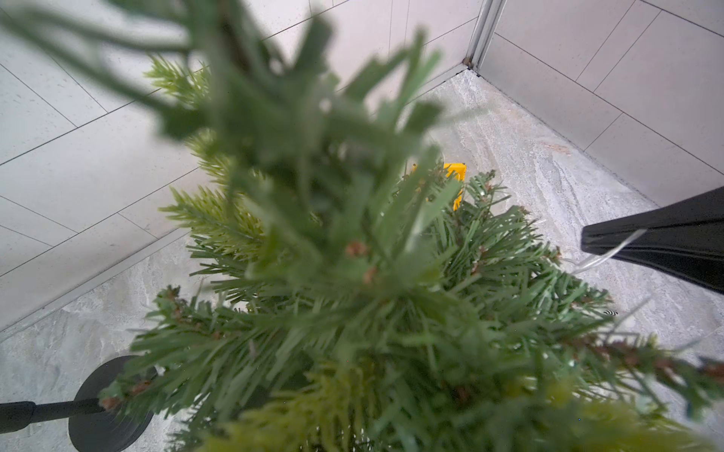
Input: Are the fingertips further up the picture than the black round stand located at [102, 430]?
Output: Yes.
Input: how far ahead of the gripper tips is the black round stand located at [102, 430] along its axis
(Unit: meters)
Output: The gripper's remaining advance to be level with the black round stand located at [102, 430] is 0.124 meters.
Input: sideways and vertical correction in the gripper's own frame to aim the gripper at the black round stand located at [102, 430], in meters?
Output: To center the black round stand located at [102, 430] on the tool axis, the gripper moves 0.327 meters left and 0.272 meters down.
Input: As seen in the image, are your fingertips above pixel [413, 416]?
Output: Yes.
